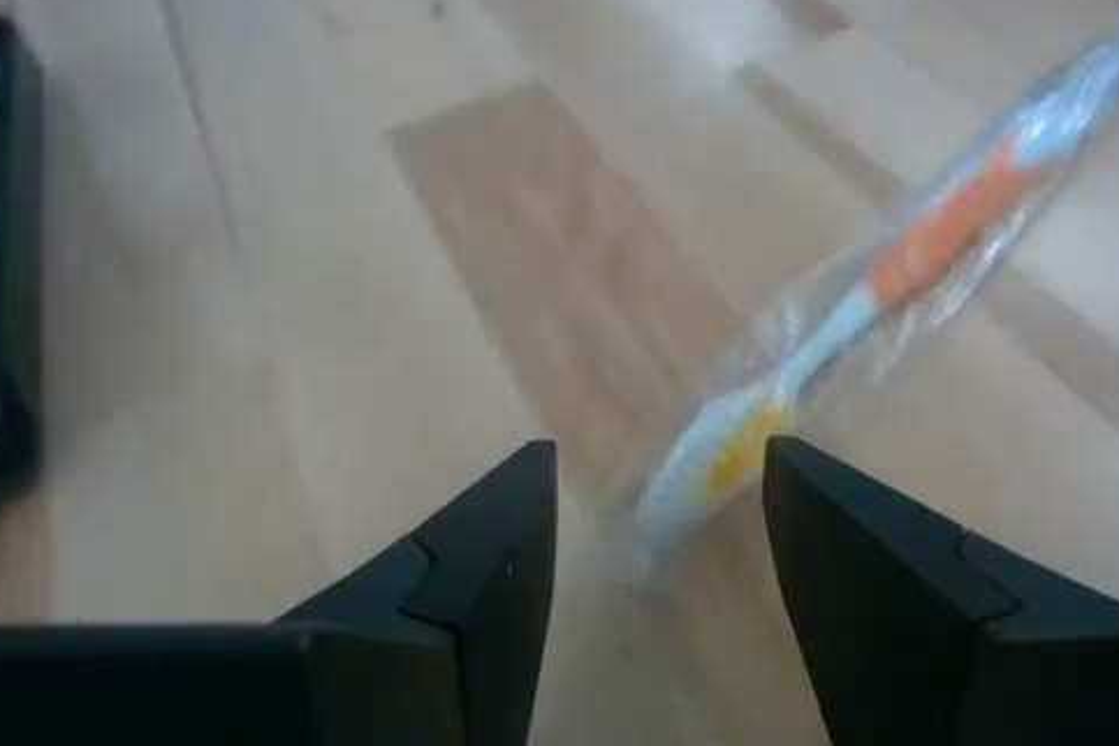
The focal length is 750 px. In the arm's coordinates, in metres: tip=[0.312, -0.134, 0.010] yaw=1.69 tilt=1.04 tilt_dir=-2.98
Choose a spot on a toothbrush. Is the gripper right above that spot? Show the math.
Toothbrush: pixel (717, 455)
Spot straight below the gripper: (671, 533)
Error right in the picture: about 0.009 m
Error up in the picture: about 0.014 m
Picture right, in the arm's axes = (cos(yaw), sin(yaw)) = (cos(1.69), sin(1.69)) = (-0.119, 0.993)
Picture up, in the arm's axes = (-sin(yaw), cos(yaw)) = (-0.993, -0.119)
Move = error right * picture right + error up * picture up = 0.009 * (-0.119, 0.993) + 0.014 * (-0.993, -0.119) = (-0.015, 0.007) m
New position = tip + move = (0.312, -0.134) + (-0.015, 0.007) = (0.297, -0.127) m
Length of the move = sqrt((-0.015)^2 + 0.007^2) = 0.017 m
Lined up (within 0.02 m)? 0.017 < 0.02, so yes
